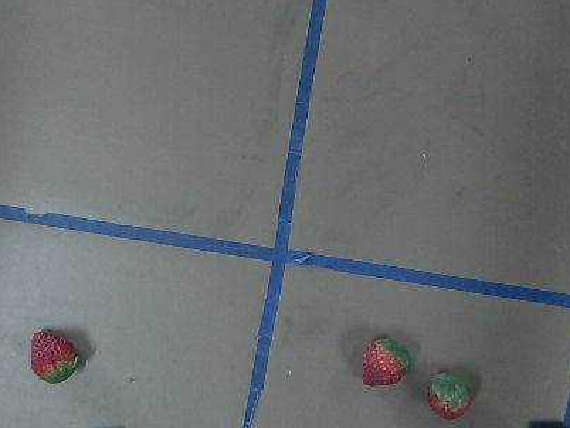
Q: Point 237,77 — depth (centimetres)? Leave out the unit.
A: 47.7
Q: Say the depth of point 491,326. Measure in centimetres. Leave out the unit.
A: 49.6
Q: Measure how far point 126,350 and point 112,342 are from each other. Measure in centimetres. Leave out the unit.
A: 1.2
